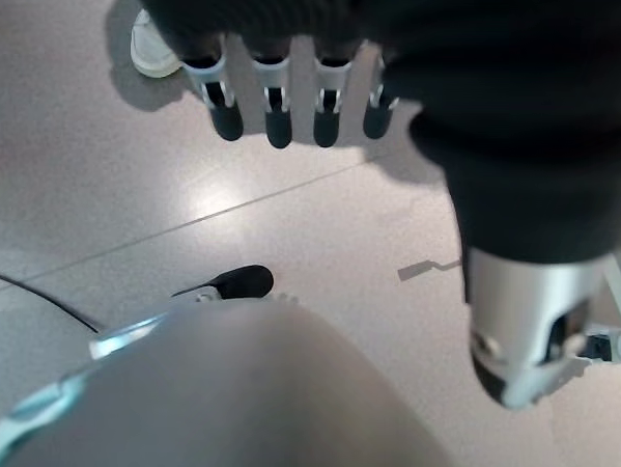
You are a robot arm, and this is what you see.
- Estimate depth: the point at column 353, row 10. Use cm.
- about 6.9cm
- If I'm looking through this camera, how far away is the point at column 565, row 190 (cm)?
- about 6.4cm
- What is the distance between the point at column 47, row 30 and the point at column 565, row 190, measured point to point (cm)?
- about 81.4cm
